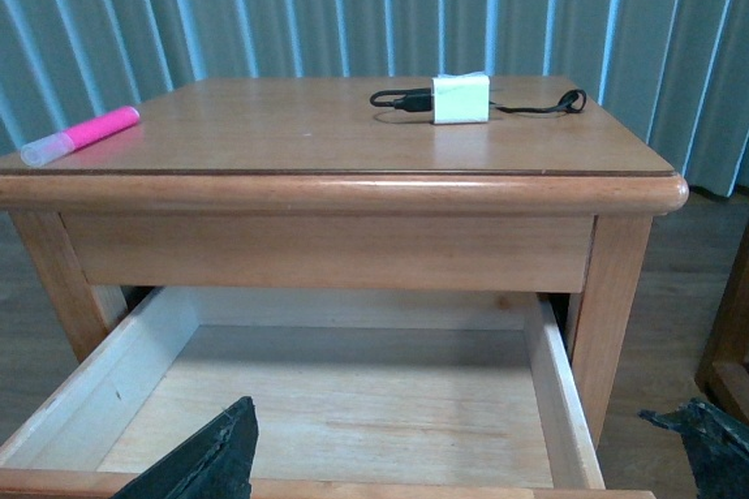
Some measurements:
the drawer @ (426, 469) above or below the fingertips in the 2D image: Below
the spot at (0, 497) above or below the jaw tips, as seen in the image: Below
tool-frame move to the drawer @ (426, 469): Left 0.1 inches / down 9.0 inches / forward 7.3 inches
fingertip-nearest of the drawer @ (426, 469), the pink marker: The drawer
